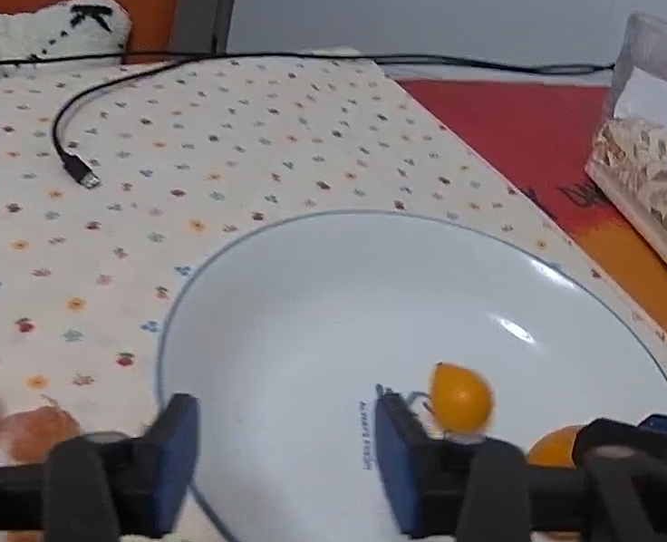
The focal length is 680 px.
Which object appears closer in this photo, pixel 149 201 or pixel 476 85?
pixel 149 201

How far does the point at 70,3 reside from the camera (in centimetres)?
66.5

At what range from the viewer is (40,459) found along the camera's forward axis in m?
0.184

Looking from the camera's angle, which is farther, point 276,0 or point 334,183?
point 276,0

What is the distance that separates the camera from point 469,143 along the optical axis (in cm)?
50.2

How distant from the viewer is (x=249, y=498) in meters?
0.205

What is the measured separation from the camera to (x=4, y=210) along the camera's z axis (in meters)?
0.314

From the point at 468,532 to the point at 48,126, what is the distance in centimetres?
38.5

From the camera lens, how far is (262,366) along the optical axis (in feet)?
0.847

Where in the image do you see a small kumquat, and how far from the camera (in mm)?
(461, 397), 240 mm

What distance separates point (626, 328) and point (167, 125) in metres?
0.299

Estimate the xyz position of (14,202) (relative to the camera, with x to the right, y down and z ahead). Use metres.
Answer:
(-0.164, -0.035, 0.321)

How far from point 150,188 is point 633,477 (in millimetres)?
313

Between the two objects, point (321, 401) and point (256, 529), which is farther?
point (321, 401)

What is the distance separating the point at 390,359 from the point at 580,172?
0.307 metres

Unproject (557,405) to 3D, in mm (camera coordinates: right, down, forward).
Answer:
(98, 59, 279)

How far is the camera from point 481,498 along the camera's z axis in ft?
0.279

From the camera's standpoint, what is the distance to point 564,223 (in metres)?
0.438
